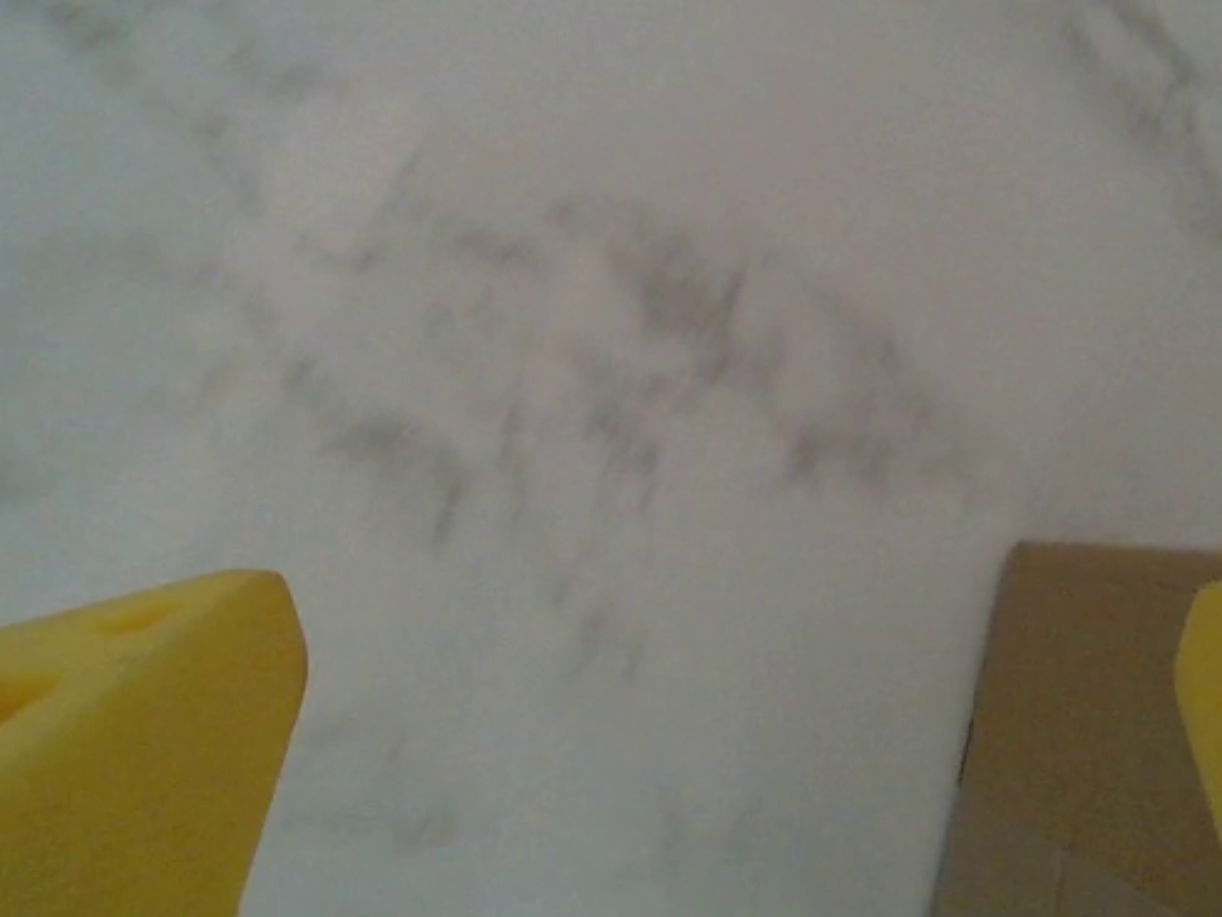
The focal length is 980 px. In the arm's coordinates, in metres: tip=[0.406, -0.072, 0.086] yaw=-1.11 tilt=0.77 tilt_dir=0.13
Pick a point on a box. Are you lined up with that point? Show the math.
Box: at (1079, 826)
Where the gripper would land, going straight down: (610, 585)
Gap right in the image ≈ 0.068 m
Gap up in the image ≈ -0.034 m
Image right, in the arm's axes = (cos(yaw), sin(yaw)) = (cos(-1.11), sin(-1.11)) = (0.445, -0.896)
Image up, in the arm's axes = (-sin(yaw), cos(yaw)) = (0.896, 0.445)
Move = gap right × image right + gap up × image up = 0.068 × (0.445, -0.896) + (-0.034) × (0.896, 0.445) = (0.000, -0.076) m
Target = tip + move = (0.406, -0.072) + (0.000, -0.076) = (0.406, -0.148) m
Length of the move = √(0.000² + (-0.076)²) = 0.076 m
Lined up (within 0.02 m)? 0.076 ≥ 0.02, so no
